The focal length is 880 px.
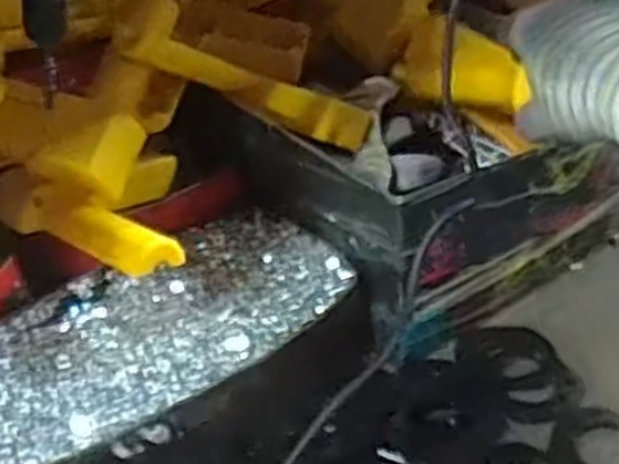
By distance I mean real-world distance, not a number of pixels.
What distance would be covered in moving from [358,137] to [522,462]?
0.21 m

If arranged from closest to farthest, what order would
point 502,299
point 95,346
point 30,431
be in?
1. point 30,431
2. point 95,346
3. point 502,299

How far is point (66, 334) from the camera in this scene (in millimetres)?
484

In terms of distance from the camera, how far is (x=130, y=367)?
461mm

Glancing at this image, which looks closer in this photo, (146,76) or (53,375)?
(53,375)

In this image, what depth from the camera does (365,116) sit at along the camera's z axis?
552mm

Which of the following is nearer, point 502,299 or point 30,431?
point 30,431

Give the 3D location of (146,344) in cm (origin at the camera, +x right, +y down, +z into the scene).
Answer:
(-8.9, 6.2, 47.5)

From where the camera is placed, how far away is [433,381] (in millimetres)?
511

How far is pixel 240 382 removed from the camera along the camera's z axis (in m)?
0.46

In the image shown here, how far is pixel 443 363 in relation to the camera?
0.52 meters

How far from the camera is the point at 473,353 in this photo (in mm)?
527

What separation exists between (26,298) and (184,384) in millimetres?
118

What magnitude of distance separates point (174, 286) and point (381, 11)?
0.779 ft

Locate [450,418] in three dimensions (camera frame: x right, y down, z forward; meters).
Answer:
(0.077, 0.103, 0.488)

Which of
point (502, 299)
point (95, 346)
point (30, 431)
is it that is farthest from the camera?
point (502, 299)

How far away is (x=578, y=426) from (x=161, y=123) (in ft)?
0.97

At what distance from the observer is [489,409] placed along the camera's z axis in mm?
494

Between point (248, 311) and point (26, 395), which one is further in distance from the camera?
point (248, 311)

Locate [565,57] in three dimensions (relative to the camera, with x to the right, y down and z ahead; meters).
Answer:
(0.128, -0.088, 0.450)

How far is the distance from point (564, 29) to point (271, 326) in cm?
21.7

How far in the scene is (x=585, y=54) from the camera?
44.1 cm

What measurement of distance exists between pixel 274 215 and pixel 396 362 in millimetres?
122
